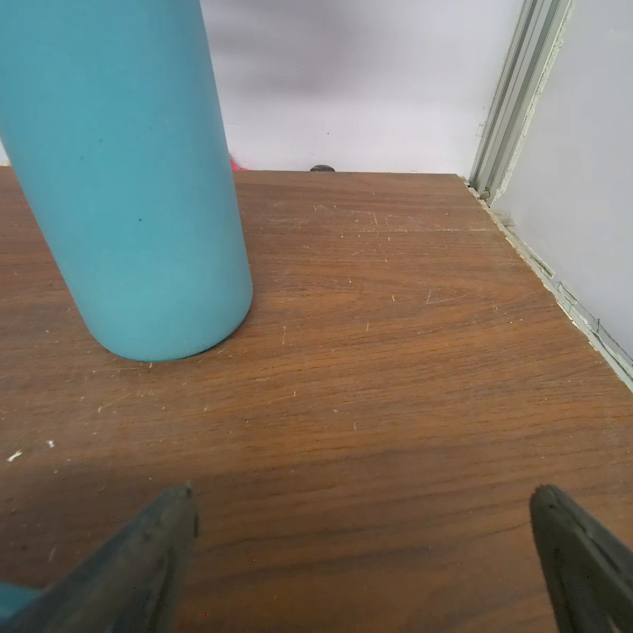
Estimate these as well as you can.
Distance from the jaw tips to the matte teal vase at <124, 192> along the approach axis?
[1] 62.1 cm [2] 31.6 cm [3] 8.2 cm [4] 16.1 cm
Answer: [3] 8.2 cm
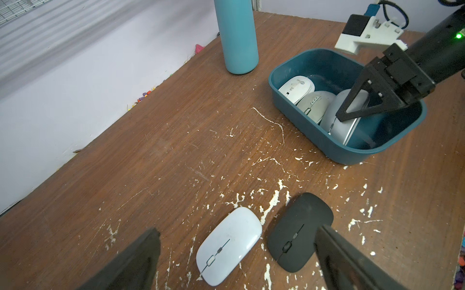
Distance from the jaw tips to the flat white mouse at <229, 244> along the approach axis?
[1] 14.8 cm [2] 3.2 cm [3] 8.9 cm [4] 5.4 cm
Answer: [3] 8.9 cm
